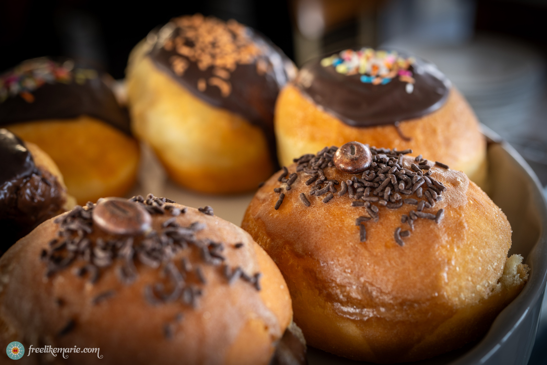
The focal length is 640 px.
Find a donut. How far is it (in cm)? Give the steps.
Pixel: (378, 110)
Opposite edges: (280, 94), (478, 125)
Apparent size = √((478 - 280)² + (125 - 94)²) = 200 px
Actual size ≈ 8.1 cm
Distance from the camera = focal length × actual size / apparent size = 640 × 8.1 / 200 = 25.9 cm
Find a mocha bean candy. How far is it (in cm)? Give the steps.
Pixel: (121, 216)
Opposite edges: (93, 210), (151, 223)
Apparent size = √((151 - 93)² + (223 - 210)²) = 59 px
Actual size ≈ 1.7 cm
Distance from the camera = focal length × actual size / apparent size = 640 × 1.7 / 59 = 18.4 cm
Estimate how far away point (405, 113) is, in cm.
24.8
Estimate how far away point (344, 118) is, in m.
0.249
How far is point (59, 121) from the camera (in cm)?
27.7
